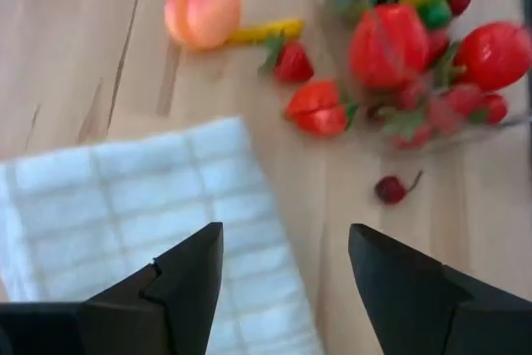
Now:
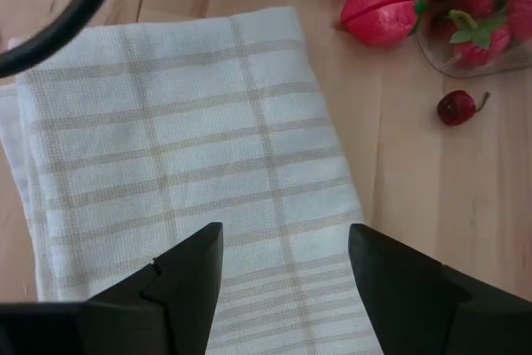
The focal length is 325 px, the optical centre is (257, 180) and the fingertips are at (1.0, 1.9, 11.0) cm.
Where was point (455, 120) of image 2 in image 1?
[389, 201]
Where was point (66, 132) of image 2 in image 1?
[45, 242]
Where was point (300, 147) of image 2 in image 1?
[247, 241]
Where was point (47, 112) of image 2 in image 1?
[29, 228]
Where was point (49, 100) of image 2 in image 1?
[30, 216]
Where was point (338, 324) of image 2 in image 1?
out of view
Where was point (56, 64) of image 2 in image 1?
[36, 184]
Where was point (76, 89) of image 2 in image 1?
[53, 204]
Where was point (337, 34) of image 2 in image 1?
[286, 124]
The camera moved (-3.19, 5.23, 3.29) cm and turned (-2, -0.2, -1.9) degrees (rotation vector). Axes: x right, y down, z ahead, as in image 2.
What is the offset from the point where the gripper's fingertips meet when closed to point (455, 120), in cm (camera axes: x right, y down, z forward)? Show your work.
Match in image 1: (389, 201)
Lens distortion: small
Corrected for the turn = (389, 201) rotated by (2, 0.2, 1.9) degrees = (389, 194)
Parallax in y = 194 − 120 = 74 px
Pixels from centre = 194 − 180 = 14 px
Depth = (focal length × move down − pixels from centre × move ahead) / parallax = (325 × 5.23 − 14 × 3.29) / 74 = (1699.75 − 46.06) / 74 = 1653.69 / 74 = 22.3 cm
Right of the camera = (x − centre x) × depth / focal length = (455 − 257) × 22.3 / 325 = 13.6 cm
Down from the camera = (y − centre y) × depth / focal length = (120 − 180) × 22.3 / 325 = -4.1 cm
From the fingertips = (right, down, depth) − fingertips = (13.6, -4.1, 22.3) − (1.0, 1.9, 11.0) = (12.6, -6.0, 11.3) cm
Between the fingers? no
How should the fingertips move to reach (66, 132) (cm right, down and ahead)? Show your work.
Match in image 1: (45, 242)
Lens distortion: small
Corrected for the turn = (45, 242) rotated by (2, 0.2, 1.9) degrees = (46, 223)
Parallax in y = 223 − 132 = 91 px
Pixels from centre = 223 − 180 = 43 px
Depth = (focal length × move down − pixels from centre × move ahead) / parallax = (325 × 5.23 − 43 × 3.29) / 91 = (1699.75 − 141.47) / 91 = 1558.28 / 91 = 17.1 cm
Right of the camera ≈ -10.2 cm
Down from the camera ≈ -2.5 cm
From the fingertips = (right, down, depth) − fingertips = (-10.2, -2.5, 17.1) − (1.0, 1.9, 11.0) = (-11.2, -4.4, 6.1) cm
Between the fingers? no
